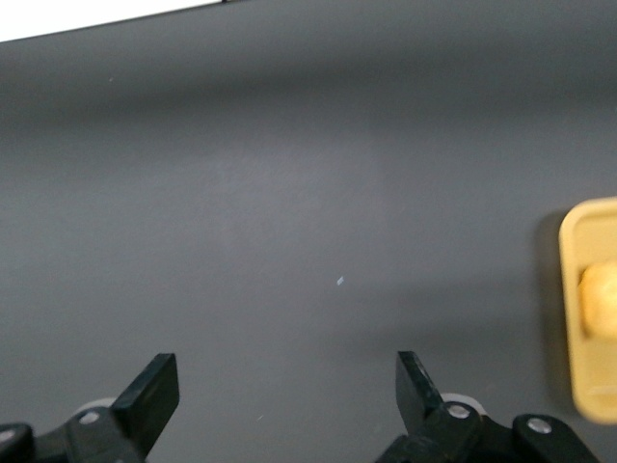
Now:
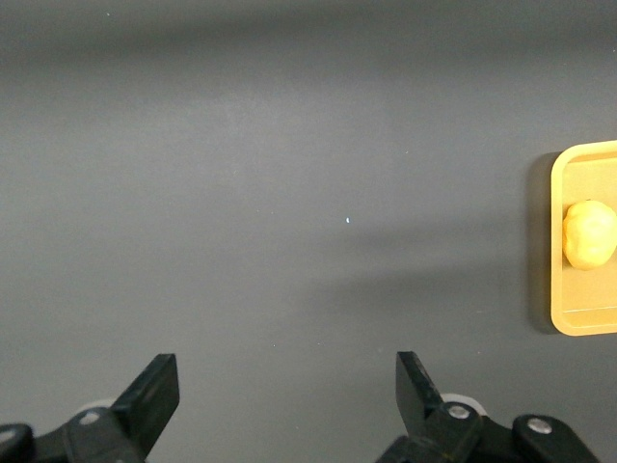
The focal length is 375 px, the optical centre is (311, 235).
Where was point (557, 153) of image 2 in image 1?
[565, 211]
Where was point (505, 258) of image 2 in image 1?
[516, 326]
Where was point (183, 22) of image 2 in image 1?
[180, 85]
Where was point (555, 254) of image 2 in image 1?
[573, 322]
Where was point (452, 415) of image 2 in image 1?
on the gripper
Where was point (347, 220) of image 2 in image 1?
[340, 280]
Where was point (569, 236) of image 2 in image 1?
[587, 303]
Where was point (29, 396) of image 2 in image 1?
out of view
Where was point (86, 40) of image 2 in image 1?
[88, 102]
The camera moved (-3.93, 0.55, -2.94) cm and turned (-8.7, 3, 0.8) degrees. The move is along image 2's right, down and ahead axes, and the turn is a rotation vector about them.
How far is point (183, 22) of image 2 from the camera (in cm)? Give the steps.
Match in image 1: (180, 85)
Lens distortion: small
Without the rotation = (180, 85) rotated by (8.7, -3, -0.8) degrees = (143, 12)
Disparity in x = 143 - 183 = -40 px
Pixels from centre = 143 - 311 = -168 px
Depth = (focal length * move right - pixels from centre * move ahead) / disparity = (375 * (-3.93) - (-168) * (-2.94)) / (-40) = (-1473.75 - 493.92) / (-40) = -1967.67 / (-40) = 49.2 cm
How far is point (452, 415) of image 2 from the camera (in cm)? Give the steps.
Match in image 1: it moves with the camera, so can't triangulate
Depth by eye ≈ 10.4 cm
